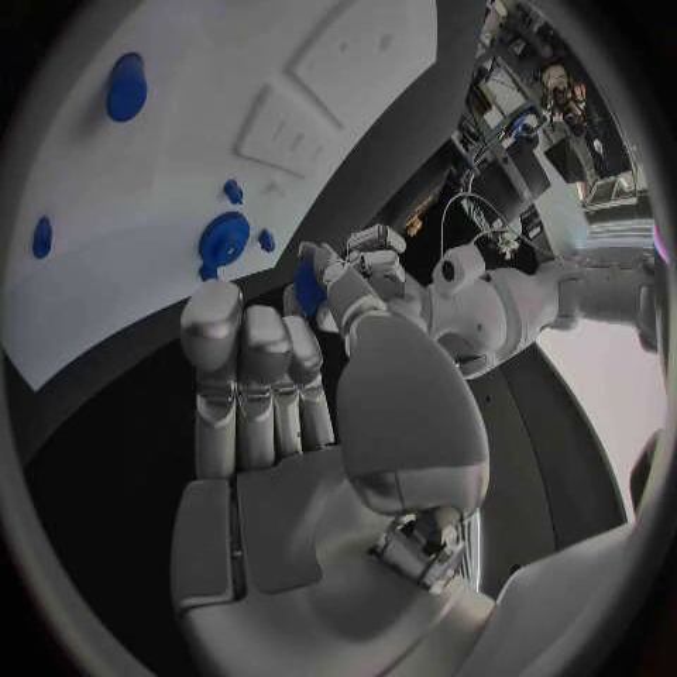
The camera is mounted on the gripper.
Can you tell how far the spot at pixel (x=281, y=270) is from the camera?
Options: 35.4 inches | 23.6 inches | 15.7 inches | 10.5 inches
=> 15.7 inches
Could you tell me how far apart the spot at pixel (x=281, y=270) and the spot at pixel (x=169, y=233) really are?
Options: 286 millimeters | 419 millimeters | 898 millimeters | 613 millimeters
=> 286 millimeters
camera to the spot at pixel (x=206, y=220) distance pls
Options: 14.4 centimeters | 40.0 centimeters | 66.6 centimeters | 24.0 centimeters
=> 14.4 centimeters
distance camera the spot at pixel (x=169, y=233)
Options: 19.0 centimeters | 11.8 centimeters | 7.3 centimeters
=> 11.8 centimeters
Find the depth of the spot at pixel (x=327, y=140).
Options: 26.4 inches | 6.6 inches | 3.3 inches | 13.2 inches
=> 6.6 inches
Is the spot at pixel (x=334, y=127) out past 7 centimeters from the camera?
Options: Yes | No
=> Yes
